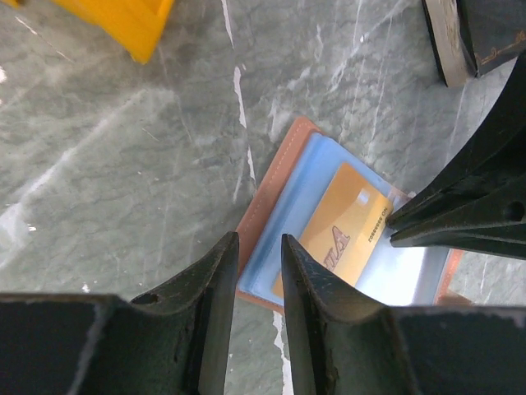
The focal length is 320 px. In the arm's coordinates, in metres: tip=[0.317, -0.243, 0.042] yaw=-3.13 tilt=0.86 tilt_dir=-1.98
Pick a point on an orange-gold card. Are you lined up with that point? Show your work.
Orange-gold card: pixel (346, 225)
Spot straight below the gripper: (242, 229)
Error right in the picture ≈ 0.062 m
Error up in the picture ≈ -0.002 m
Picture right, in the arm's axes = (cos(yaw), sin(yaw)) = (cos(-3.13), sin(-3.13)) = (-1.000, -0.012)
Picture up, in the arm's axes = (-sin(yaw), cos(yaw)) = (0.012, -1.000)
Move = error right × picture right + error up × picture up = 0.062 × (-1.000, -0.012) + (-0.002) × (0.012, -1.000) = (-0.062, 0.001) m
Goal = tip + move = (0.317, -0.243) + (-0.062, 0.001) = (0.255, -0.242) m
Distance to move = √((-0.062)² + 0.001²) = 0.062 m
Lined up (within 0.02 m)? 0.062 ≥ 0.02, so no
